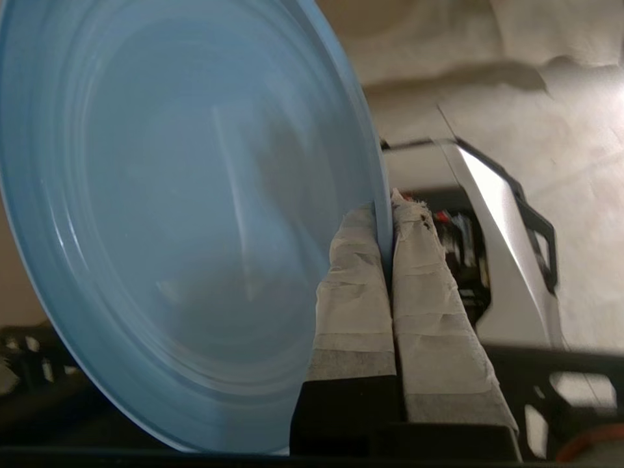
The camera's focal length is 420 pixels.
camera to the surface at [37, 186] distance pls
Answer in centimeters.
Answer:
19.9
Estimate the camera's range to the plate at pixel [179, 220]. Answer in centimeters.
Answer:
19.6
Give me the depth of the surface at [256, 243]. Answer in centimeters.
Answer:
18.2
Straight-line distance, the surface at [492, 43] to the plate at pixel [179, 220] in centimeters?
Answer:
59.0
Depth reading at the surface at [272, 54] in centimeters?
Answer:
14.6
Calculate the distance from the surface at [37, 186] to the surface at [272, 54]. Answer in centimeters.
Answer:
12.9
